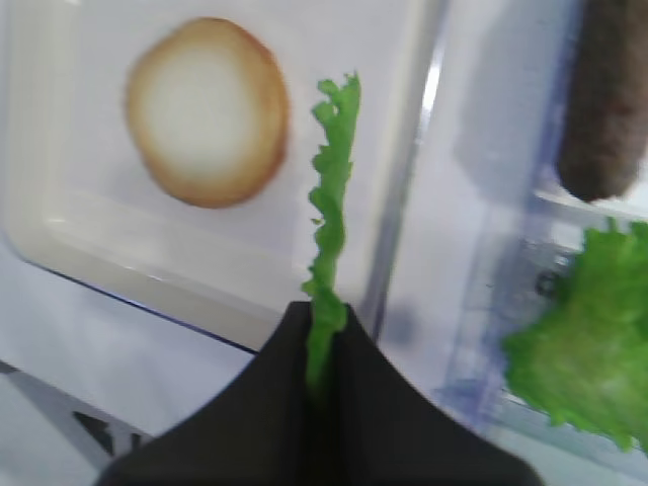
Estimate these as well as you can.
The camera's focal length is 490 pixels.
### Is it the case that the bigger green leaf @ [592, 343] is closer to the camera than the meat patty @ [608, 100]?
no

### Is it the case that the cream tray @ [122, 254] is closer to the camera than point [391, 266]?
no

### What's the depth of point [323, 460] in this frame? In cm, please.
It's roughly 9.6 cm from the lens.

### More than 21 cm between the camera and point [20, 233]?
yes

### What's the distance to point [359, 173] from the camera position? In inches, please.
About 10.0 in.

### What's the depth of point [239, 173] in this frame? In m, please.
Approximately 0.255 m.

